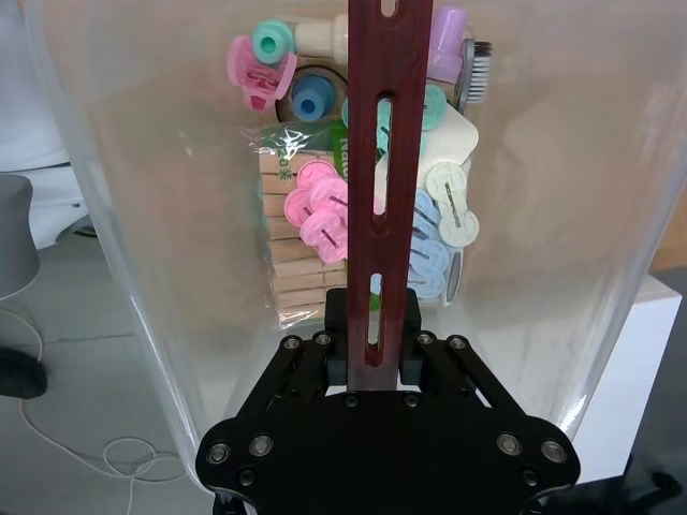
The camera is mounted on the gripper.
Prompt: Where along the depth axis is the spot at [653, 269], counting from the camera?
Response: 45.2 centimetres

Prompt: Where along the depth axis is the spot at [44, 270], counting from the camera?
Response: 89.2 centimetres

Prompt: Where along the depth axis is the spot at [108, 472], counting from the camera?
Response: 121.3 centimetres

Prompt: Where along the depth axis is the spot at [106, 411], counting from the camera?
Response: 110.2 centimetres

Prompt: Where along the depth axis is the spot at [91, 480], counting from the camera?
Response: 122.3 centimetres

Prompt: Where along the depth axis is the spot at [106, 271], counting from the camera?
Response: 91.0 centimetres

